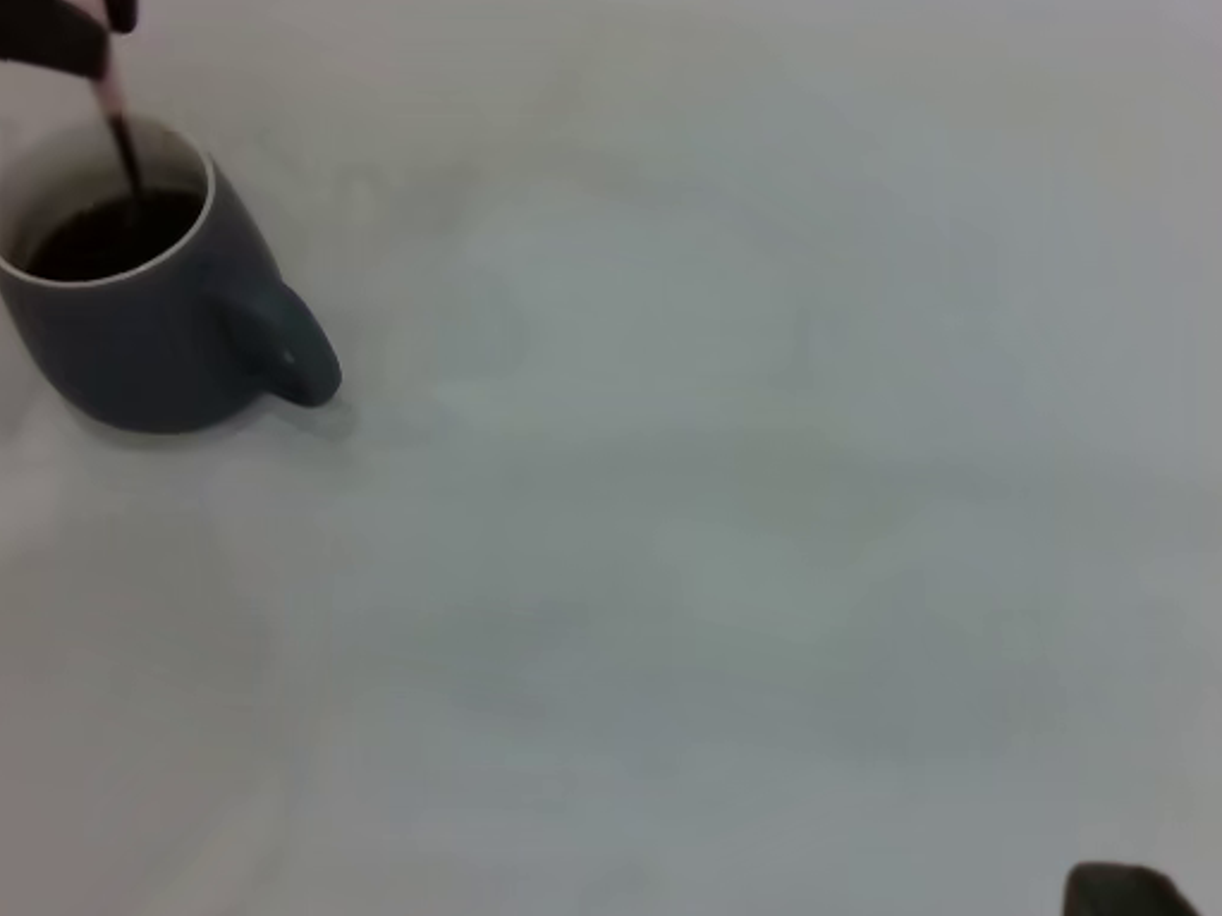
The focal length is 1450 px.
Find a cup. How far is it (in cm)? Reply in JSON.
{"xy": [166, 345], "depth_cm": 52.6}
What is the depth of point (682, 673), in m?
0.528
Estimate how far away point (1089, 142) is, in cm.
65.7
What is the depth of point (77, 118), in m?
0.656
